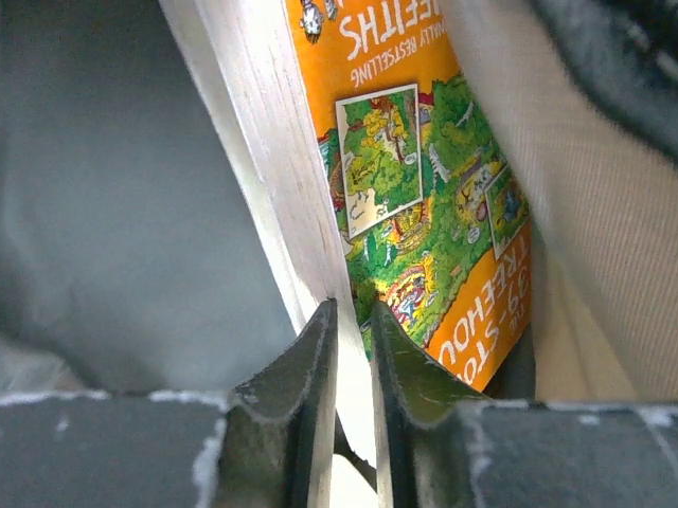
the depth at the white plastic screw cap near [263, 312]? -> I can't find the white plastic screw cap in this picture.
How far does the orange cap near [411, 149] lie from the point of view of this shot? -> I'd need a view that shows the orange cap, and this one doesn't.
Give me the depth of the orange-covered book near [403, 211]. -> Roughly 157 millimeters from the viewpoint.
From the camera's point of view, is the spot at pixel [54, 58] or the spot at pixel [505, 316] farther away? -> The more distant is the spot at pixel [505, 316].
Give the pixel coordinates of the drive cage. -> I can't find the drive cage in this picture.
